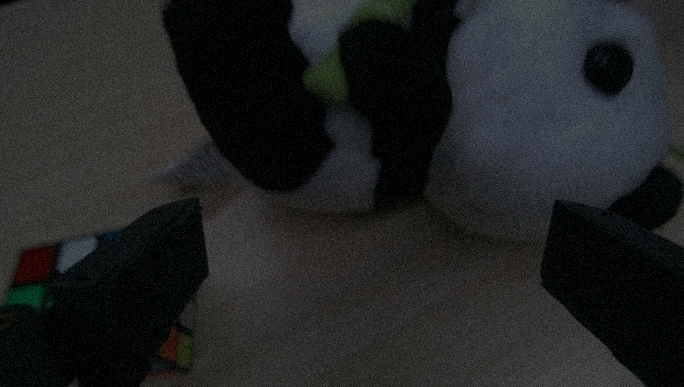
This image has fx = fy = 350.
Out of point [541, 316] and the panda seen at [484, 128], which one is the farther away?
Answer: Point [541, 316].
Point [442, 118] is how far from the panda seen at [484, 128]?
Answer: 0.017 m.
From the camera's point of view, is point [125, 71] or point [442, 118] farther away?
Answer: Point [125, 71].
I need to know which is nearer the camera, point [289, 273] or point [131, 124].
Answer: Point [289, 273].
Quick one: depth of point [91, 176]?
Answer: 0.249 m.
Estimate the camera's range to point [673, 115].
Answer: 0.247 m.
